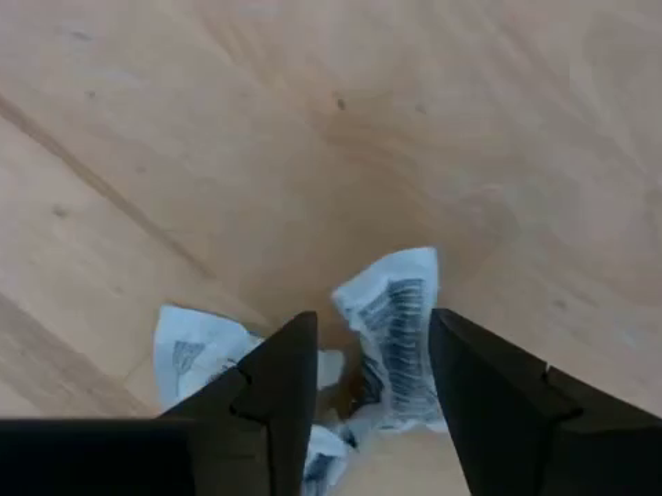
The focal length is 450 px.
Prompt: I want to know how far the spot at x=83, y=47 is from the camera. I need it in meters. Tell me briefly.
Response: The spot at x=83, y=47 sits about 0.106 m away.

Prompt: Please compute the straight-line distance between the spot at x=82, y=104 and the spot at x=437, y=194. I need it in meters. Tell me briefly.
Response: 0.090 m or so.

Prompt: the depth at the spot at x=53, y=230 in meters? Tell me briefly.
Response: I'd say 0.117 m.

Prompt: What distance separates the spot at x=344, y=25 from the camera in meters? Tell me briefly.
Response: Roughly 0.101 m.

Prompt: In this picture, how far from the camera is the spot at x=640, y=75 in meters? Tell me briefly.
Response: It's roughly 0.101 m from the lens.

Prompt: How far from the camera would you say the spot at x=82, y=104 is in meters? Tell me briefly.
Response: Depth: 0.109 m.

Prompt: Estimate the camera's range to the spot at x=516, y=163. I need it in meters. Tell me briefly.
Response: Estimated at 0.107 m.

